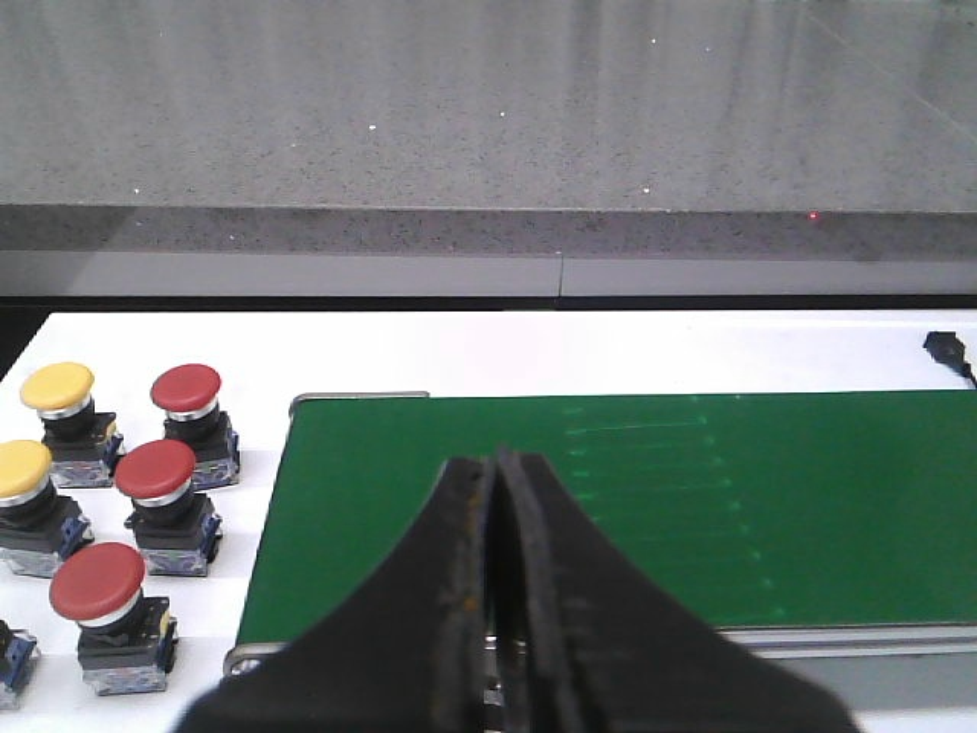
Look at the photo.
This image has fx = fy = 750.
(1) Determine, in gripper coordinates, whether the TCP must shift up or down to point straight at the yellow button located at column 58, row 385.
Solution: Down.
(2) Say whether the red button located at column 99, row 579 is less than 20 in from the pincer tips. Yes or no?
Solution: yes
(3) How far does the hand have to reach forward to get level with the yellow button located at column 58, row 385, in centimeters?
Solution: Approximately 30.1 cm.
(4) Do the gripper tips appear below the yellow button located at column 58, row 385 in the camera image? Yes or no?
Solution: Yes.
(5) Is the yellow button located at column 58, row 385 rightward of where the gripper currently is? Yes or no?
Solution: no
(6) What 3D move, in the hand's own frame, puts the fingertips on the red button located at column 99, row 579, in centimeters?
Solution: Left 16.7 cm, down 14.4 cm, forward 17.9 cm.
